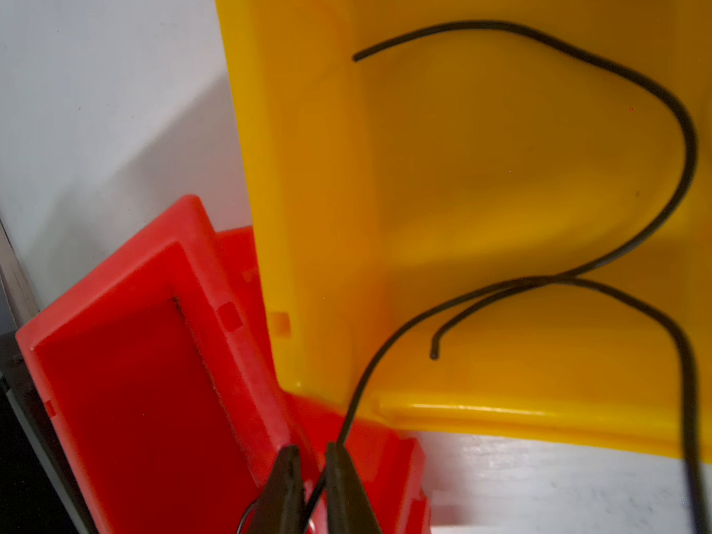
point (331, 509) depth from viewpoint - 7.3 centimetres
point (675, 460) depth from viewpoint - 14.3 centimetres
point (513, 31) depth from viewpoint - 12.7 centimetres
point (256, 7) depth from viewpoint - 8.4 centimetres
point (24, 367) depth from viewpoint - 14.7 centimetres
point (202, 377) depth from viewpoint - 19.7 centimetres
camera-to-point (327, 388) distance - 9.9 centimetres
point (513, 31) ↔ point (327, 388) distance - 12.6 centimetres
